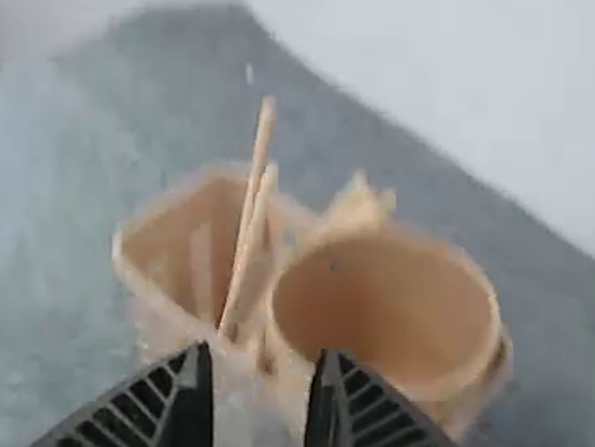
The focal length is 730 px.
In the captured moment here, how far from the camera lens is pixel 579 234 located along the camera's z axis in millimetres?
550

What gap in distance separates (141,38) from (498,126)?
317 mm

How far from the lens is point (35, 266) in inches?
18.82

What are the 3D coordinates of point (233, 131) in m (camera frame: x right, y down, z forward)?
(-0.050, -0.073, 0.580)

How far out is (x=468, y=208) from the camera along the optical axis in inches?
21.53

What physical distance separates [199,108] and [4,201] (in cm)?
17.0

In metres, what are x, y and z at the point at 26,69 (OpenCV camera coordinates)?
(-0.225, -0.128, 0.604)

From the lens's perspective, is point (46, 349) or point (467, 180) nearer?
point (46, 349)

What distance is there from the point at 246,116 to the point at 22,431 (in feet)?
0.98

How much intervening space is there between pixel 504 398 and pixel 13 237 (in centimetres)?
33.3

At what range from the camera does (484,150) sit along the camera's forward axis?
57.4cm

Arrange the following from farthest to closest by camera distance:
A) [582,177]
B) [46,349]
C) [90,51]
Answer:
[90,51], [582,177], [46,349]

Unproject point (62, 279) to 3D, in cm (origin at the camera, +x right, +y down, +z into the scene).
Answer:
(-15.3, 3.7, 47.3)

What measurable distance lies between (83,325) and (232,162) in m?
0.17

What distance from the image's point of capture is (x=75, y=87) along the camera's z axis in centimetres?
59.7

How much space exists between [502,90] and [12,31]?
2.603 ft

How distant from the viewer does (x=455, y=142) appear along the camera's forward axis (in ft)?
1.95

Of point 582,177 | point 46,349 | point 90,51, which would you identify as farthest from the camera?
point 90,51

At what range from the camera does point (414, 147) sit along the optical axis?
589 millimetres

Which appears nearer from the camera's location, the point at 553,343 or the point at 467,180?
the point at 553,343

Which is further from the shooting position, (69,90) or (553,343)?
(69,90)

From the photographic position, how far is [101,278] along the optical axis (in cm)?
47.6

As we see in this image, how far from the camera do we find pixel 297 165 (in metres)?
0.57
